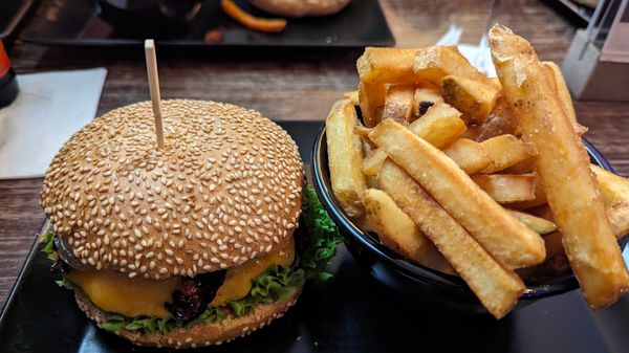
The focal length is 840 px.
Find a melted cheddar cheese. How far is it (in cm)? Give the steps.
Location: (163, 290)
Edge pixels: (89, 296), (293, 261)
Size in pixels = sqrt((293 - 89)^2 + (296 - 261)^2) = 207 px
Actual size: about 8.8 cm
Distance = focal length * actual size / size in pixels = 840 * 8.8 / 207 = 35.7 cm
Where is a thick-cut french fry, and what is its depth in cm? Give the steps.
Location: (461, 196)
Edge pixels: (380, 125), (537, 263)
Size in pixels = sqrt((537 - 380)^2 + (263 - 125)^2) = 209 px
Actual size: about 7.7 cm
Distance = focal length * actual size / size in pixels = 840 * 7.7 / 209 = 30.9 cm
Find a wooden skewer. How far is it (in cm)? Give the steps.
Location: (154, 89)
Edge pixels: (149, 39), (161, 148)
Size in pixels = sqrt((161 - 149)^2 + (148 - 39)^2) = 110 px
Actual size: about 4.5 cm
Distance = focal length * actual size / size in pixels = 840 * 4.5 / 110 = 34.4 cm
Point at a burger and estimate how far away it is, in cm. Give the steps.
Location: (183, 223)
Edge pixels: (43, 206), (339, 238)
Size in pixels = sqrt((339 - 43)^2 + (238 - 206)^2) = 298 px
Actual size: about 12.8 cm
Distance = focal length * actual size / size in pixels = 840 * 12.8 / 298 = 36.1 cm
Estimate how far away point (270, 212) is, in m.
0.364
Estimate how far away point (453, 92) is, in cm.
33.7
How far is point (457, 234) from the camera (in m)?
0.312
